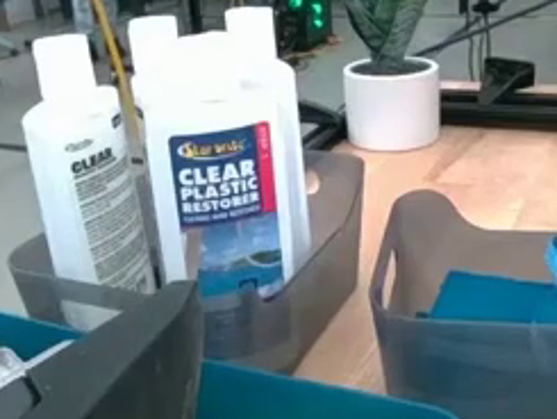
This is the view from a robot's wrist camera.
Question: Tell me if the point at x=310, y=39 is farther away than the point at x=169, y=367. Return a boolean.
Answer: True

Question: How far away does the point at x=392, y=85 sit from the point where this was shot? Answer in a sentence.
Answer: As far as I can tell, the point at x=392, y=85 is 0.686 m from the camera.

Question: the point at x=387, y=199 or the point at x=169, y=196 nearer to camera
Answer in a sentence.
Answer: Of the point at x=169, y=196 and the point at x=387, y=199, the one nearer the lens is the point at x=169, y=196.

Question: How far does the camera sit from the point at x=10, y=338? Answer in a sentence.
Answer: The distance from the camera to the point at x=10, y=338 is 0.348 m.

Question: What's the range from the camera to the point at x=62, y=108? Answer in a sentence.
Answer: From where the picture was taken, the point at x=62, y=108 is about 0.362 m away.

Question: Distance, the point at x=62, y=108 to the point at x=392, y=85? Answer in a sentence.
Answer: The point at x=62, y=108 and the point at x=392, y=85 sit about 0.394 m from each other.

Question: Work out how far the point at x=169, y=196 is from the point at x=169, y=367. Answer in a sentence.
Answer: Measured point to point, the point at x=169, y=196 and the point at x=169, y=367 are 0.266 m apart.

